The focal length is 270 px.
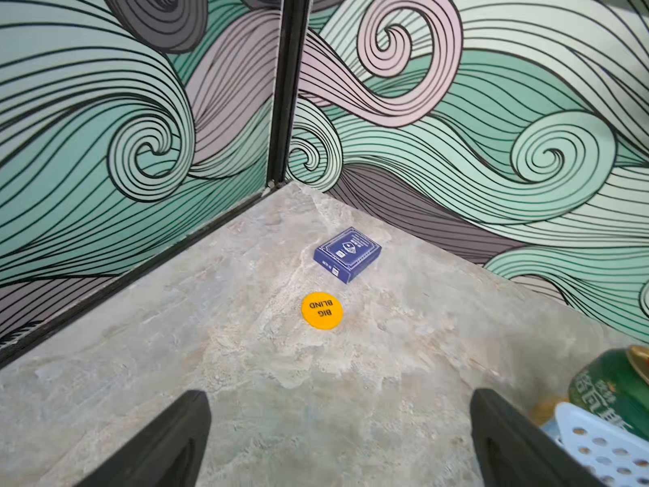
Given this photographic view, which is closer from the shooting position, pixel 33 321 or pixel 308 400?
pixel 308 400

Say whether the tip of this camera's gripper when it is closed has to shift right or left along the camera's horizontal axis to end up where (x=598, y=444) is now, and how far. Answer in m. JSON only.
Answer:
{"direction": "right", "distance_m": 0.198}

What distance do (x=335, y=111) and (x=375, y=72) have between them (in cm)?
9.2

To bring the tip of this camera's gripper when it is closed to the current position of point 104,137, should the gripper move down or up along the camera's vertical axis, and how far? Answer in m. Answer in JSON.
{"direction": "up", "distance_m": 0.146}

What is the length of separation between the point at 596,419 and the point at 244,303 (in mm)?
314

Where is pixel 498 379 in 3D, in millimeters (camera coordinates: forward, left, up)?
(298, -200, -146)

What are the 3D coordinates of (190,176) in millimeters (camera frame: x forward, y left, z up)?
(379, 179, 84)

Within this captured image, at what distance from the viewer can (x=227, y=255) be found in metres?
0.353

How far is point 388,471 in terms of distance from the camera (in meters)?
0.212

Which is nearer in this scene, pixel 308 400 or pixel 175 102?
pixel 308 400

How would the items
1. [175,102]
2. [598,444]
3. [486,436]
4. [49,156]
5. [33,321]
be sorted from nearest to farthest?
[486,436] < [598,444] < [49,156] < [33,321] < [175,102]

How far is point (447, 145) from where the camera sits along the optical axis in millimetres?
447

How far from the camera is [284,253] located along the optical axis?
14.91 inches

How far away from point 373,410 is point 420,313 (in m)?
0.143

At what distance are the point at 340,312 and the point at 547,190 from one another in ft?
1.273

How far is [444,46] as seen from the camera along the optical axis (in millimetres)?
390

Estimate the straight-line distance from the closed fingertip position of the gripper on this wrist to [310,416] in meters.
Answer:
0.163

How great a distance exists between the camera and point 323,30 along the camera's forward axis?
17.63 inches

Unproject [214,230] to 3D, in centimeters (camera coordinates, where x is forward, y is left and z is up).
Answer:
(38.6, 15.1, 1.6)

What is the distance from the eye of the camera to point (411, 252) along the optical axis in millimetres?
450

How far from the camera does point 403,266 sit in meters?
0.416

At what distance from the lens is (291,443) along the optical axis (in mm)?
214

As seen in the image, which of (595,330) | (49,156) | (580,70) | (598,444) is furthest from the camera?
(595,330)

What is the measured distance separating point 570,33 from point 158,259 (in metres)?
0.581

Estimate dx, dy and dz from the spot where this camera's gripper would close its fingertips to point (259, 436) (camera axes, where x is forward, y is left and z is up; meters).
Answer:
(0.119, 0.055, -0.089)

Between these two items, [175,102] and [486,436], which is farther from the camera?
[175,102]
